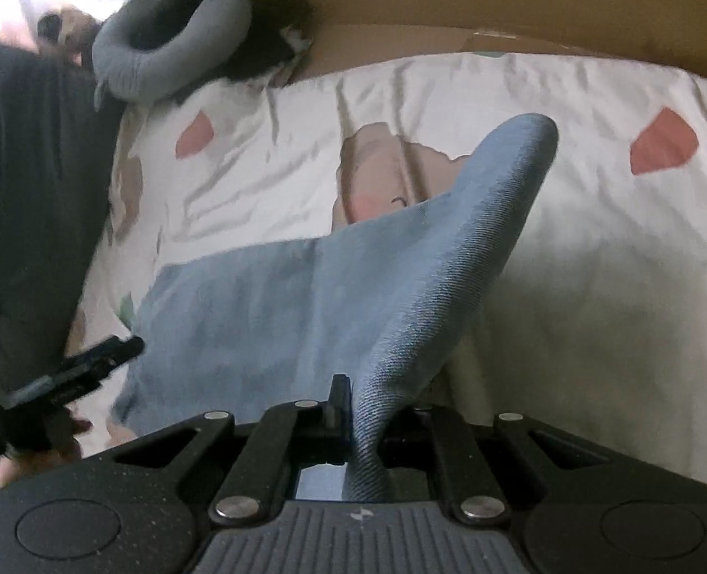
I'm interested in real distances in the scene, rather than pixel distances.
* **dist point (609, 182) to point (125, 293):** 24 in
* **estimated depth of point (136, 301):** 21 in
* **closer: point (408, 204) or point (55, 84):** point (408, 204)
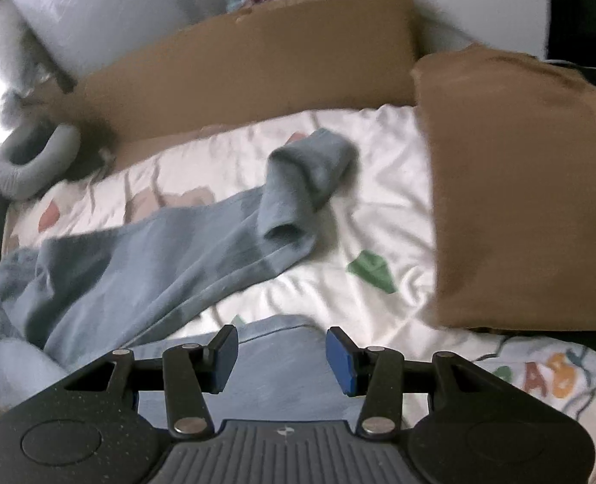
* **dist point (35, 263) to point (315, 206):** 20 in
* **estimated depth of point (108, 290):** 16 in
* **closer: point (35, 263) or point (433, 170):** point (433, 170)
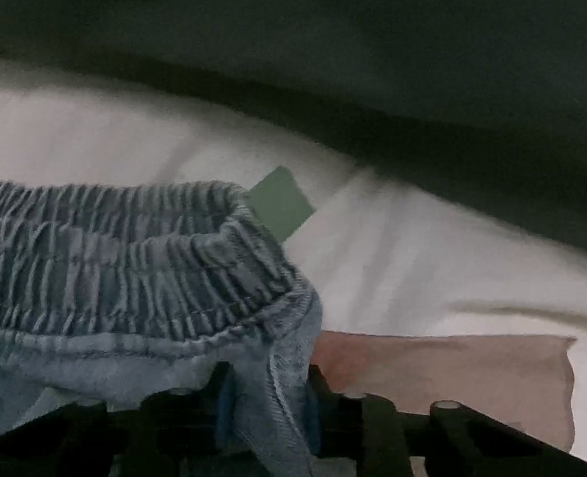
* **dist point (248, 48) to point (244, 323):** 4 in
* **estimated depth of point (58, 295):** 5 in
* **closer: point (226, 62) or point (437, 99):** point (437, 99)
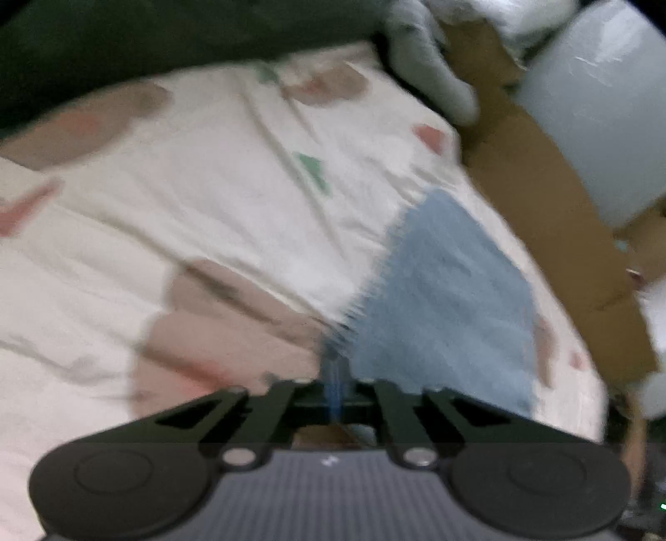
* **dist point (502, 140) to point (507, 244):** 10 in
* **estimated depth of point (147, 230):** 8 in
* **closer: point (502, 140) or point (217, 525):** point (217, 525)
